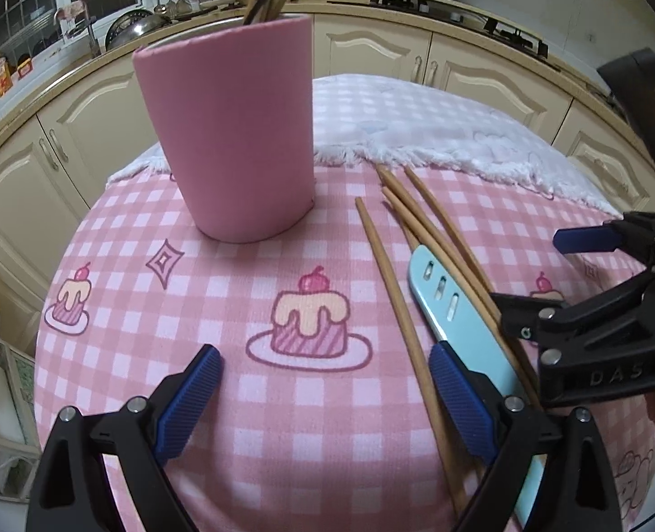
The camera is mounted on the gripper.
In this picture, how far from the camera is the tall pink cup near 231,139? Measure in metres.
Around 0.097 metres.
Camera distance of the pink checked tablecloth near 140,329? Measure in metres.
Around 0.117 metres.
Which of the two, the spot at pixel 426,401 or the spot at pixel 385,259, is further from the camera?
The spot at pixel 385,259.
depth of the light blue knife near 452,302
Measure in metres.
Around 0.120 metres.
